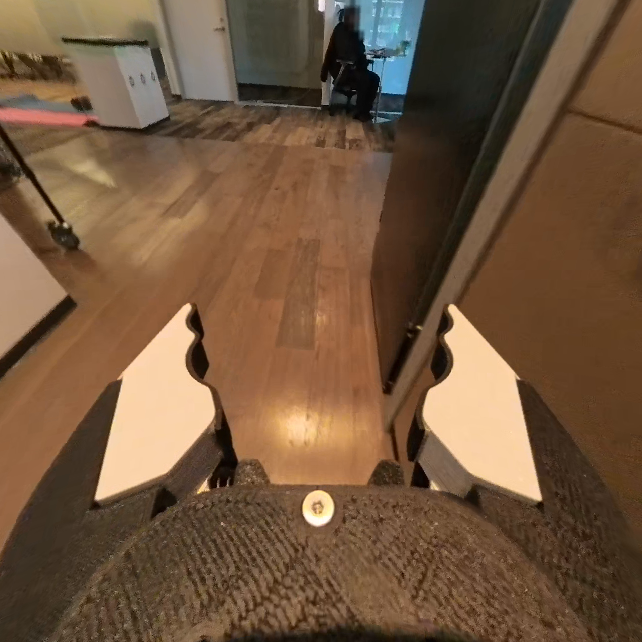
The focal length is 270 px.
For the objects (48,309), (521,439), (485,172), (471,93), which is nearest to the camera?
(521,439)

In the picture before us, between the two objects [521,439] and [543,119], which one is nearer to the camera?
[521,439]

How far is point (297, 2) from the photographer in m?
4.153

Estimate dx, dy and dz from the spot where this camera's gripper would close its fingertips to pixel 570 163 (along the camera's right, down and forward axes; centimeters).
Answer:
(26.0, -15.1, 12.8)

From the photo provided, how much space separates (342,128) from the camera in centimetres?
389.5

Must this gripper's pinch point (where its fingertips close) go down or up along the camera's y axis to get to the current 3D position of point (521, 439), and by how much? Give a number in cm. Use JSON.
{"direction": "down", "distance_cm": 4.2}

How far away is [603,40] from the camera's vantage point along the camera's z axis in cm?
25.3

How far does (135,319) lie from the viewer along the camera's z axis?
1237 mm

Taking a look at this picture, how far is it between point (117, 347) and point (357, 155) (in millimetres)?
3068

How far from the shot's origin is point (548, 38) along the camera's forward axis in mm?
318

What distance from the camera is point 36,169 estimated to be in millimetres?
2377

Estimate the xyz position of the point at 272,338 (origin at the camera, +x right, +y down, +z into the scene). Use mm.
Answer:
(-217, 78, 1194)

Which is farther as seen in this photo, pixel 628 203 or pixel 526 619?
pixel 628 203

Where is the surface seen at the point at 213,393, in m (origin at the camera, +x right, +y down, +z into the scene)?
(-0.031, 0.021, 0.078)

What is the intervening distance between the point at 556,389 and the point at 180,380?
0.358 metres

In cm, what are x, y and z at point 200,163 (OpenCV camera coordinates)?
(-120.1, -157.0, 267.6)

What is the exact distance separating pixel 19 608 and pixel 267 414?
38.22 inches

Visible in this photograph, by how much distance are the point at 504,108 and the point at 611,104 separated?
192mm

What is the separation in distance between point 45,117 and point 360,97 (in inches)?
169.29

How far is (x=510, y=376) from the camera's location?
84mm

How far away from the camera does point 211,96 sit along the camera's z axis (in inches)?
188.34

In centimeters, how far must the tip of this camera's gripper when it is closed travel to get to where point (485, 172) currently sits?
45.4

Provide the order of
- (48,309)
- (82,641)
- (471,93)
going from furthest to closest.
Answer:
(48,309), (471,93), (82,641)

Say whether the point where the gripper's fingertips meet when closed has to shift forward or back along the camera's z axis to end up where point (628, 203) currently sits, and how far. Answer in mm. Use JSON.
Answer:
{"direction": "forward", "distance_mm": 71}

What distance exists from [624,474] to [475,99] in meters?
0.578

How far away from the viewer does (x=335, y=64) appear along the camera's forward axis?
403.8 centimetres
